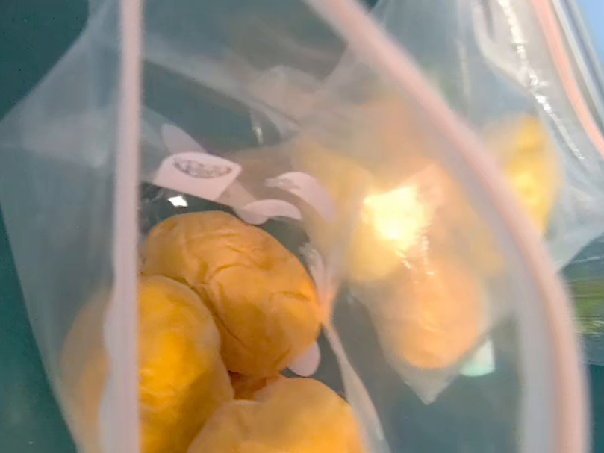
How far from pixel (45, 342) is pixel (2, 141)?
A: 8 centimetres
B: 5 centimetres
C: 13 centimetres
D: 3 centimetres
A
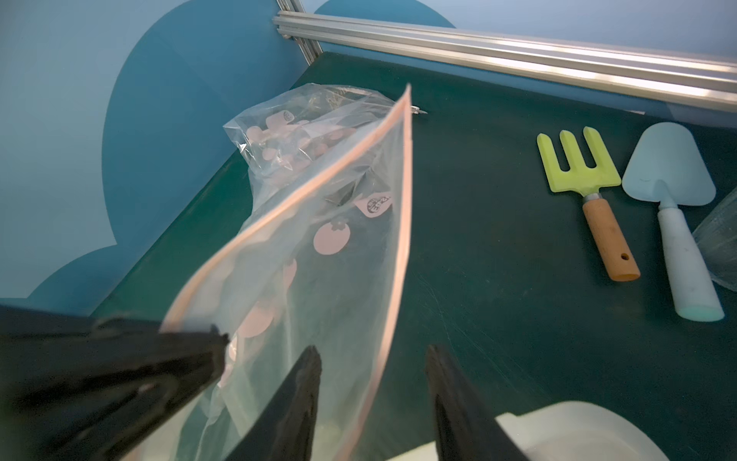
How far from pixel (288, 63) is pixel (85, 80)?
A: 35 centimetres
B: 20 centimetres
A
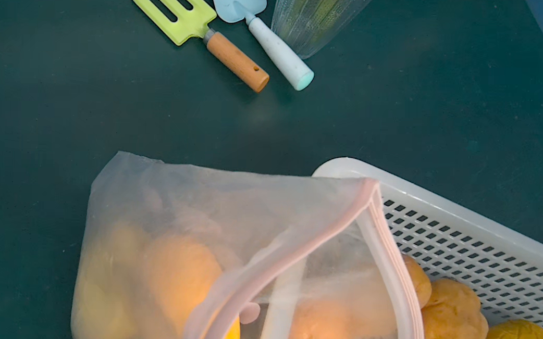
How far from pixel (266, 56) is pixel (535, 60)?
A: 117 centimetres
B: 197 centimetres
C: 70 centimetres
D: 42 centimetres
D
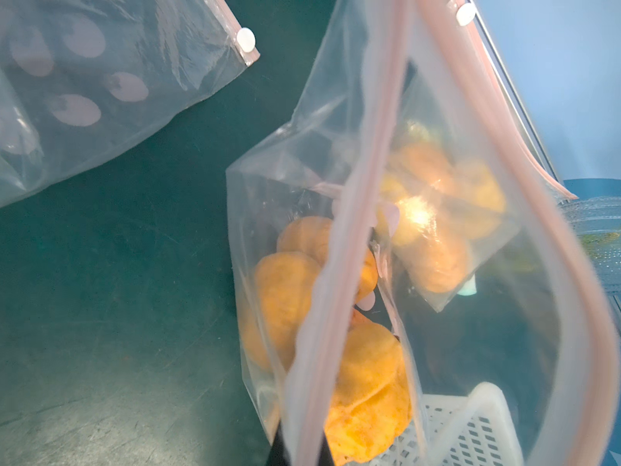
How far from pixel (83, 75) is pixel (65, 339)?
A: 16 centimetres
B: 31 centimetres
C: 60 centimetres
A
